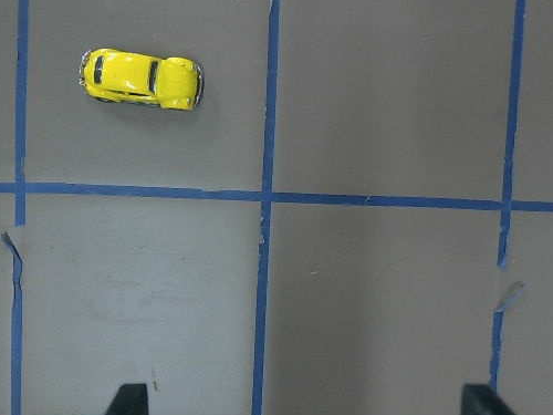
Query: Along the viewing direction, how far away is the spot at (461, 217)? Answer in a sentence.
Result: The estimated depth of the spot at (461, 217) from the camera is 52.2 centimeters.
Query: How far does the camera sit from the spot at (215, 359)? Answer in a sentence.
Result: From the viewpoint of this photo, the spot at (215, 359) is 51.3 centimeters away.
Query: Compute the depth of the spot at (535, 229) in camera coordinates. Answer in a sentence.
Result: The distance from the camera to the spot at (535, 229) comes out to 52.6 centimeters.
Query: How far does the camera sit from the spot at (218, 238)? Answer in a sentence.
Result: From the lens, the spot at (218, 238) is about 50.8 centimeters away.
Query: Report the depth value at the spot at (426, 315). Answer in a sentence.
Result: Relative to the camera, the spot at (426, 315) sits at a depth of 52.4 centimeters.
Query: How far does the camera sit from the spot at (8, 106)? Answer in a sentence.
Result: From where the picture was taken, the spot at (8, 106) is about 49.1 centimeters away.
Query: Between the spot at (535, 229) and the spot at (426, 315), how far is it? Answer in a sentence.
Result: In the real scene, the spot at (426, 315) and the spot at (535, 229) are separated by 14.1 centimeters, point to point.
